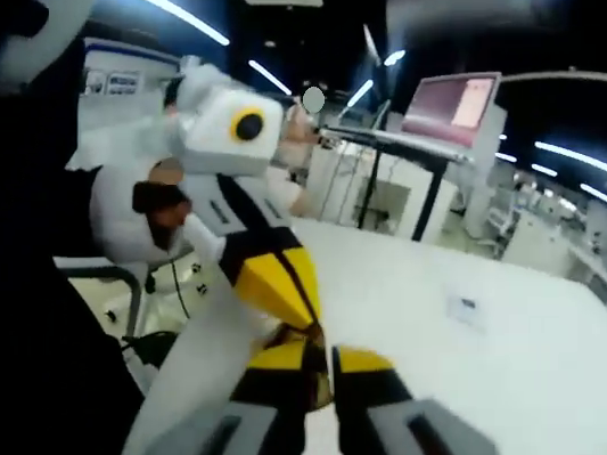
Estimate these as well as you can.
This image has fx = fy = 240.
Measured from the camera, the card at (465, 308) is 24 cm away.
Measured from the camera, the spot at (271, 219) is 17 cm away.
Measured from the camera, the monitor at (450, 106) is 48 cm away.
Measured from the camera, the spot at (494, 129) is 317 cm away.
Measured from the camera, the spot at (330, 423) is 11 cm away.
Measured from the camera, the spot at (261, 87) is 458 cm away.
